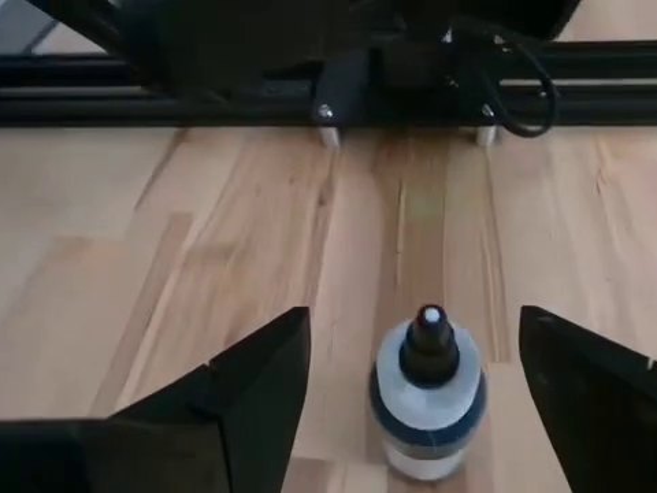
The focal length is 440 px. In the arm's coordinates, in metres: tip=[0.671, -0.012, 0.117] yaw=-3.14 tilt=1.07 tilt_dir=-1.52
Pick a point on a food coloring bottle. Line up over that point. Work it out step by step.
Food coloring bottle: at (427, 397)
Where the gripper would land: (421, 323)
Gap right in the image ≈ 0.000 m
Gap up in the image ≈ -0.014 m
Image right, in the arm's axes = (cos(yaw), sin(yaw)) = (cos(-3.14), sin(-3.14)) = (-1.000, -0.002)
Image up, in the arm's axes = (-sin(yaw), cos(yaw)) = (0.002, -1.000)
Move = gap right × image right + gap up × image up = 0.000 × (-1.000, -0.002) + (-0.014) × (0.002, -1.000) = (0.000, 0.014) m
New position = tip + move = (0.671, -0.012) + (0.000, 0.014) = (0.671, 0.002) m
Distance to move = √(0.000² + 0.014²) = 0.014 m
Already lined up (within 0.02 m)? 0.014 < 0.02, so yes
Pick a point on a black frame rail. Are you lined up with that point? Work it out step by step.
Black frame rail: at (617, 82)
Where the gripper would land: (421, 323)
Gap right in the image ≈ 0.158 m
Gap up in the image ≈ 0.248 m
Image right, in the arm's axes = (cos(yaw), sin(yaw)) = (cos(-3.14), sin(-3.14)) = (-1.000, -0.002)
Image up, in the arm's axes = (-sin(yaw), cos(yaw)) = (0.002, -1.000)
Move = gap right × image right + gap up × image up = 0.158 × (-1.000, -0.002) + 0.248 × (0.002, -1.000) = (-0.158, -0.248) m
New position = tip + move = (0.671, -0.012) + (-0.158, -0.248) = (0.513, -0.260) m
Distance to move = √((-0.158)² + (-0.248)²) = 0.294 m
Lined up (within 0.02 m)? 0.294 ≥ 0.02, so no
